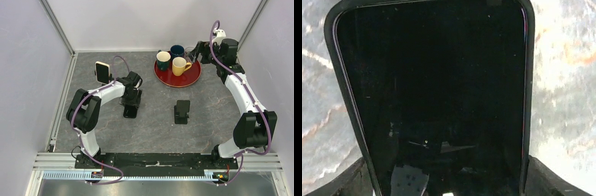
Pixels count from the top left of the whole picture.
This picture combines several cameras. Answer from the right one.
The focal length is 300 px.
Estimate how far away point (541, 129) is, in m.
0.149
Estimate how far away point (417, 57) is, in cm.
11.1
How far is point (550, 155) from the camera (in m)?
0.158
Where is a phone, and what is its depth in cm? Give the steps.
Pixel: (436, 93)
Edge pixels: (355, 132), (530, 116)
Size in pixels = √((530 − 355)² + (132 − 116)²) = 176 px
True size ≈ 7.5 cm
Distance from the camera = focal length × true size ÷ size in pixels = 300 × 7.5 ÷ 176 = 12.8 cm
